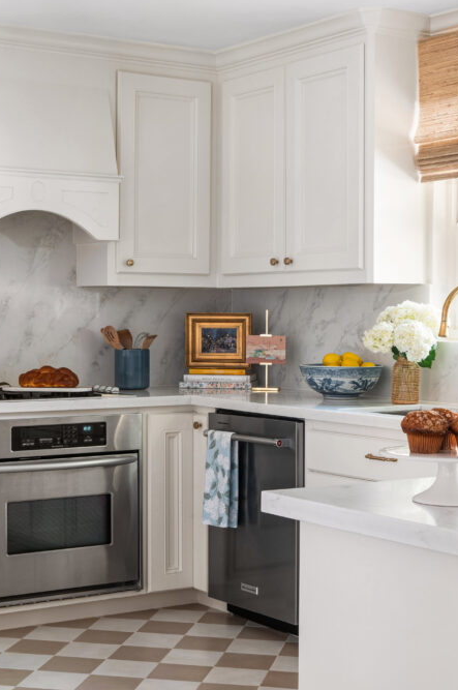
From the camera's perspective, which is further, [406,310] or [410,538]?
[406,310]

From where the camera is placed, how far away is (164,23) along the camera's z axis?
14.1 feet

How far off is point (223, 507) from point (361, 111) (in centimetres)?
161

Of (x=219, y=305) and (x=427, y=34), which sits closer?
(x=427, y=34)

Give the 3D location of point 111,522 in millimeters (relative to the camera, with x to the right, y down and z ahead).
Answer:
(-472, 713, 4332)

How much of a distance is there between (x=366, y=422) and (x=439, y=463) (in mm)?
1720

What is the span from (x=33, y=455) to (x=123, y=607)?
80 centimetres

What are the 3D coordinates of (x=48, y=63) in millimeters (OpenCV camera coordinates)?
(-748, -1162, 4458)

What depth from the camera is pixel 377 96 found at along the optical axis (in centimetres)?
412

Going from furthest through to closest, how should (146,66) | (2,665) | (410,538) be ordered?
(146,66) → (2,665) → (410,538)

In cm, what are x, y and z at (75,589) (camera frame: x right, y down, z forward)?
(-60, 96, 426)

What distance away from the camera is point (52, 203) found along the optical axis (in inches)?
174

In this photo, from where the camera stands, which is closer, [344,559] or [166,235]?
[344,559]

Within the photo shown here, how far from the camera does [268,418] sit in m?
4.11

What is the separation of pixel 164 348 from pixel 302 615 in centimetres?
308

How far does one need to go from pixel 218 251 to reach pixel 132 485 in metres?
1.15

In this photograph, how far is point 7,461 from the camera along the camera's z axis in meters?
4.08

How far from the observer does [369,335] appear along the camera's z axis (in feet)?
13.4

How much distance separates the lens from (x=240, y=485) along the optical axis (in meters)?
4.24

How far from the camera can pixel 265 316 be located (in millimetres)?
5052

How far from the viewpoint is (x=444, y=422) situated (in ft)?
6.31

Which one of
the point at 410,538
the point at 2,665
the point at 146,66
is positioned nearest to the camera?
the point at 410,538

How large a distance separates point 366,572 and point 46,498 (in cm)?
239
